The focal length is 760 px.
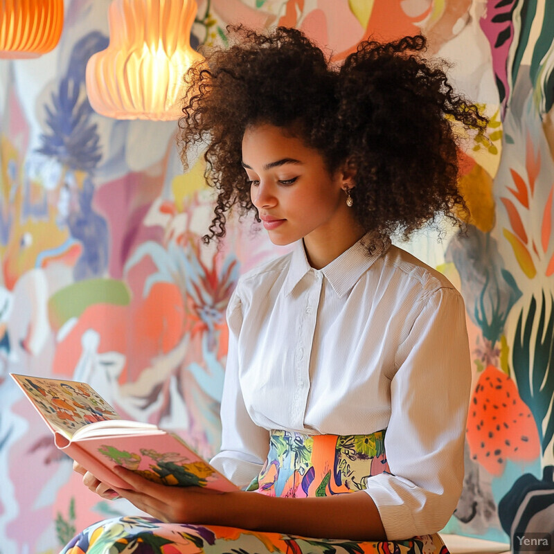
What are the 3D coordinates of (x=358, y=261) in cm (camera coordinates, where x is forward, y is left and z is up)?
(156, -17, 3)

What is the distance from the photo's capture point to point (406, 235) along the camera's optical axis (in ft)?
5.29

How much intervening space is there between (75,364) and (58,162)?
0.68 meters

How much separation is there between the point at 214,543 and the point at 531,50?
1.35 metres

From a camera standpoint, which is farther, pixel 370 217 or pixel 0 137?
pixel 0 137

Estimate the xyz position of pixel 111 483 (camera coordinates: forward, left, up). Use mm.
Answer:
(1245, 273, -339)

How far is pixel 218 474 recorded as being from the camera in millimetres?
1188

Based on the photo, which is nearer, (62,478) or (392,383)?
(392,383)

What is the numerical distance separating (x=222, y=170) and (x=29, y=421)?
1.20m

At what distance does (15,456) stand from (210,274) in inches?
34.7

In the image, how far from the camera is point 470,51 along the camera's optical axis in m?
1.91

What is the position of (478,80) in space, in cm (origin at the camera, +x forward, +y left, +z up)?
(190, -51, 49)

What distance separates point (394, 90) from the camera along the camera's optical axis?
153 centimetres

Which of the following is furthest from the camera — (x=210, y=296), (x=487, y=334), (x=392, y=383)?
(x=210, y=296)

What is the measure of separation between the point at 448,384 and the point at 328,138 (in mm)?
533

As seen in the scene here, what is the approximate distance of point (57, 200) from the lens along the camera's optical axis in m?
2.50

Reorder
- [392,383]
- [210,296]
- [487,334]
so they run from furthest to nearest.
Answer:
[210,296] > [487,334] > [392,383]

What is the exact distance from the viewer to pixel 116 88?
6.68 feet

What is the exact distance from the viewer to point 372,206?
1524mm

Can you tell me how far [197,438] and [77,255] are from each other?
0.73 meters

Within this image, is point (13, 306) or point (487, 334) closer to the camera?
point (487, 334)

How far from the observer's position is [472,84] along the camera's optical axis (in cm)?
191

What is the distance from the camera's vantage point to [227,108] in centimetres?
163
